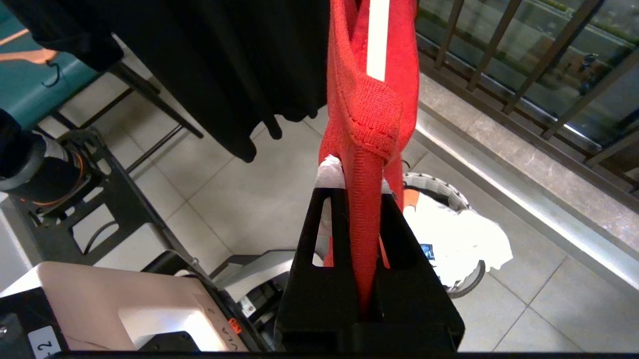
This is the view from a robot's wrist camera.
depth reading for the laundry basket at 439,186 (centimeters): 88.0
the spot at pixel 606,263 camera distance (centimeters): 91.4
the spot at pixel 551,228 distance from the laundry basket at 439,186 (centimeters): 42.0
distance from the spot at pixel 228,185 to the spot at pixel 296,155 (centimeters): 31.4
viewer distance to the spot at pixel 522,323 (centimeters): 97.5
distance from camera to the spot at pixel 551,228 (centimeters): 98.1
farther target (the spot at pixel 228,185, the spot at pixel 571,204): spot at pixel 228,185
